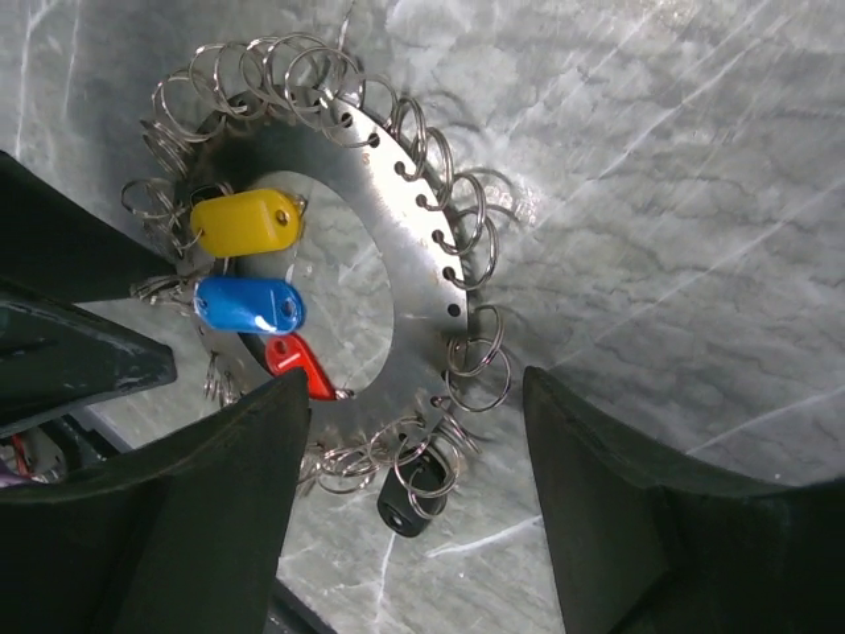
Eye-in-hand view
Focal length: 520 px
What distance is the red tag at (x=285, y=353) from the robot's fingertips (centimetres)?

approximately 7.9 centimetres

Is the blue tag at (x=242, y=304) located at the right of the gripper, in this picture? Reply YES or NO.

NO

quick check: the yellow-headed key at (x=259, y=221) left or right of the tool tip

left

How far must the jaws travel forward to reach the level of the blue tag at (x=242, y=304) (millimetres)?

approximately 49 millimetres

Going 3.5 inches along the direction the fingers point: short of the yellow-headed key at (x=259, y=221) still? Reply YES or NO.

NO

